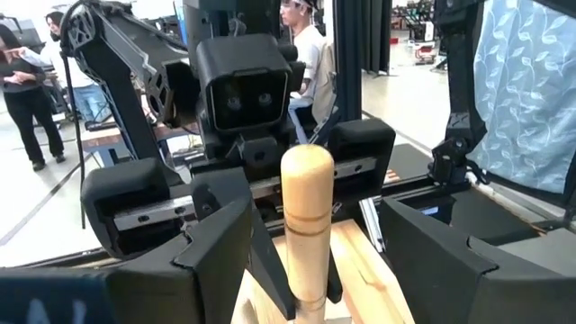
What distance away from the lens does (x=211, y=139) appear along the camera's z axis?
0.181 metres

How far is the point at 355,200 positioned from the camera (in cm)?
21.7

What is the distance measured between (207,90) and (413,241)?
0.124 meters

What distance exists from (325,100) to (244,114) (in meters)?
1.654

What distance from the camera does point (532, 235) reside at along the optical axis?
1.596m

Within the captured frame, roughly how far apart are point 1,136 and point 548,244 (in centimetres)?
568.9

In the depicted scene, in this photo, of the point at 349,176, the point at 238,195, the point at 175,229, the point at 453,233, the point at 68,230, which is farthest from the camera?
the point at 68,230

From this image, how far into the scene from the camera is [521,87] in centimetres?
170.9

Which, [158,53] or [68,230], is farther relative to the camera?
[68,230]

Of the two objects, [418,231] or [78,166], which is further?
[78,166]

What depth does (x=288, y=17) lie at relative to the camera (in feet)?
5.598

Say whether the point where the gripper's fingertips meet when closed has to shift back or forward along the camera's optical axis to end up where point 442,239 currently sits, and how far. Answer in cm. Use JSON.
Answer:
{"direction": "back", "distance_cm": 3.7}

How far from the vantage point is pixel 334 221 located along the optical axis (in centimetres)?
60.3

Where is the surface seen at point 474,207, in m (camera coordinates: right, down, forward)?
(1.195, 0.278, 1.869)

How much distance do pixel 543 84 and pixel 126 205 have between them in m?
2.146

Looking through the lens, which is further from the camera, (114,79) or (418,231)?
(114,79)

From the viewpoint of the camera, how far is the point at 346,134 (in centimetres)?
18.3

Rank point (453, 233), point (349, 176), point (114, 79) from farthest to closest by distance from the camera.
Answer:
point (114, 79) > point (349, 176) > point (453, 233)

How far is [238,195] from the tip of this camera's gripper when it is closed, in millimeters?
59

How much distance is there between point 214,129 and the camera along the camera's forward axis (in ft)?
0.586

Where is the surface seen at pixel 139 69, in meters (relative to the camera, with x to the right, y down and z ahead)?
(-0.164, -0.103, 0.315)

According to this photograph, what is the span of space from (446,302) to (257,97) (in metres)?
0.138

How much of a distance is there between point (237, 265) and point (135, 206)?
10.5 centimetres

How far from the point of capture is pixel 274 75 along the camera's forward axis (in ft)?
0.532

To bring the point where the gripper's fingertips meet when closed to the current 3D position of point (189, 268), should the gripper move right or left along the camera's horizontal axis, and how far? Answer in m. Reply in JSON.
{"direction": "left", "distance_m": 0.030}

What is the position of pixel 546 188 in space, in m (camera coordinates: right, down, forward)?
(1.551, 0.146, 1.740)

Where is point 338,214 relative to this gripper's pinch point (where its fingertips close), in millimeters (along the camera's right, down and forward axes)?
(91, 84, 492)
